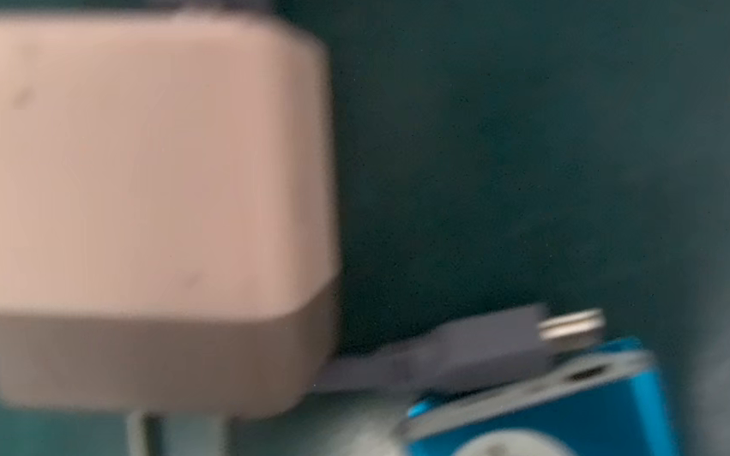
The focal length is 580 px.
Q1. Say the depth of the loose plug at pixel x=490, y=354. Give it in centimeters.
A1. 8.7cm

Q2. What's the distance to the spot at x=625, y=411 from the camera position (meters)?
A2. 0.078m

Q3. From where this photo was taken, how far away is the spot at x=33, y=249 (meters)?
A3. 0.077m

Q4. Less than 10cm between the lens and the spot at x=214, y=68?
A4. yes

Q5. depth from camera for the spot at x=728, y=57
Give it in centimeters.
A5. 8.0cm

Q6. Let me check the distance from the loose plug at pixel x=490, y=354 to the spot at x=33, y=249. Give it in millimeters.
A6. 62mm

